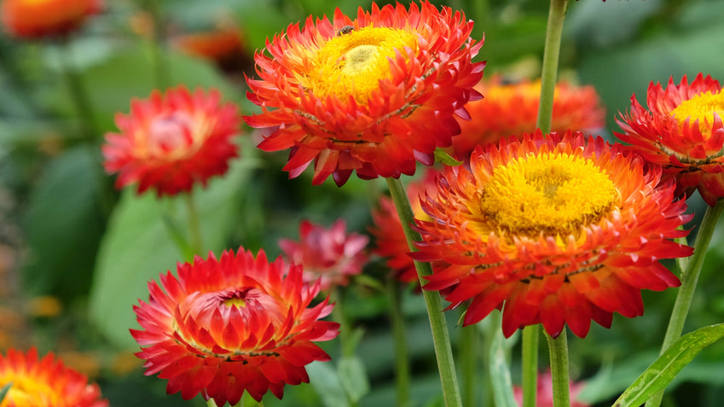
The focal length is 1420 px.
The breadth of the layered petal rosette at pixel (549, 233) is about 5.4 cm.
Tip to tip, the yellow flower center at pixel (547, 195) measures about 2.9 cm.
The layered petal rosette at pixel (549, 233) sits 29.8 cm from the camera.
